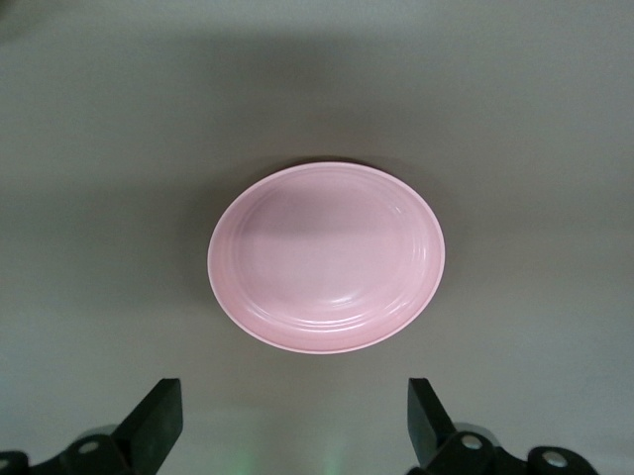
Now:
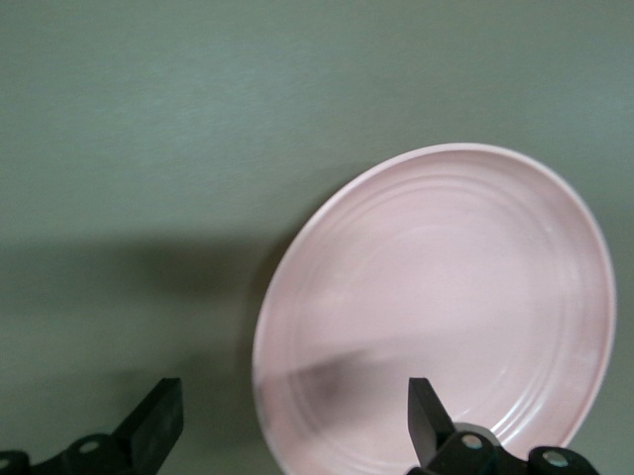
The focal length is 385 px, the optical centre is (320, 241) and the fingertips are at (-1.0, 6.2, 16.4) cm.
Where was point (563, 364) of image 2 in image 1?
[422, 277]
